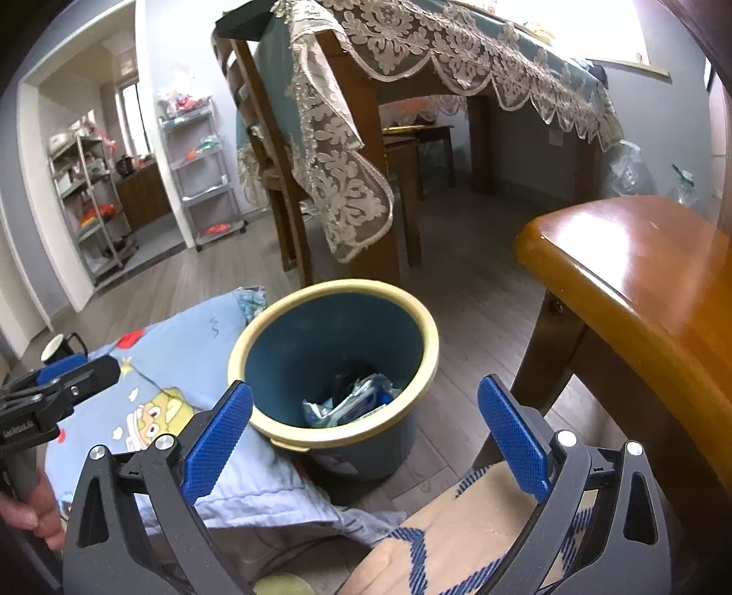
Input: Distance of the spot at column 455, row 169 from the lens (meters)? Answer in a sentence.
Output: The spot at column 455, row 169 appears at a camera distance of 1.721 m.
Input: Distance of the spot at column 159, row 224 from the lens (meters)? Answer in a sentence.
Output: The spot at column 159, row 224 appears at a camera distance of 2.585 m.
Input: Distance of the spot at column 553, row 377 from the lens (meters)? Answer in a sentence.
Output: The spot at column 553, row 377 appears at a camera distance of 0.186 m.
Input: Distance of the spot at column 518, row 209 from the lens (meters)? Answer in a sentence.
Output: The spot at column 518, row 209 appears at a camera distance of 1.253 m.
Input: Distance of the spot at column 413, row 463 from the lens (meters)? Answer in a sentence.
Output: The spot at column 413, row 463 appears at a camera distance of 0.434 m.
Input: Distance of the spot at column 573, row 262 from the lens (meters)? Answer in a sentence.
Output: The spot at column 573, row 262 appears at a camera distance of 0.124 m.
